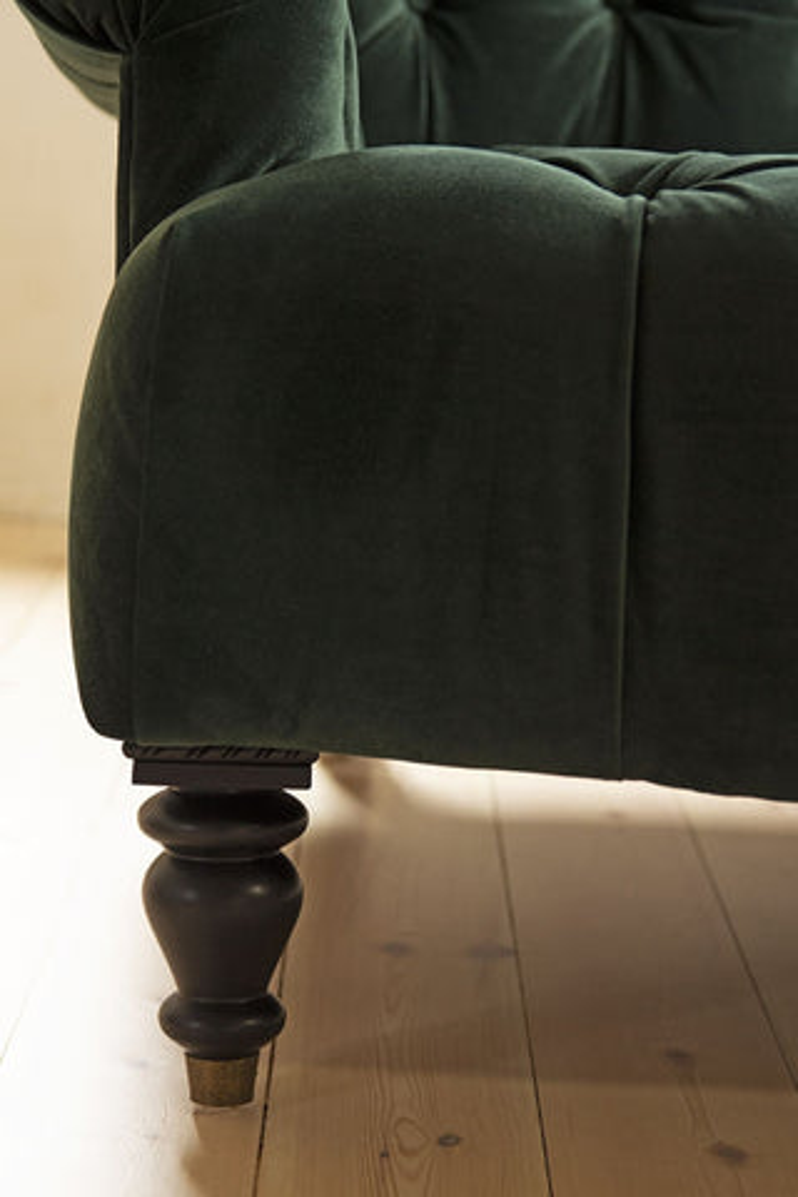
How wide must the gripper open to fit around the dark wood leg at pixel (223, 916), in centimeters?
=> 7.1 cm wide.
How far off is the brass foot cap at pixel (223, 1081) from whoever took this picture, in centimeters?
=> 135.6 cm from the camera.
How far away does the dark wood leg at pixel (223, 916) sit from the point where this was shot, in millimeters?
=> That's 1310 mm.
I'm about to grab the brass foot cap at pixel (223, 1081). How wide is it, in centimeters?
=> Approximately 3.1 cm.
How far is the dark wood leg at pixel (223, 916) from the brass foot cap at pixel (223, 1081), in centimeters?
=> About 9.9 cm.
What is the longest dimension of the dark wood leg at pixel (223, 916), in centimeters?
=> Around 16.5 cm, longest side.
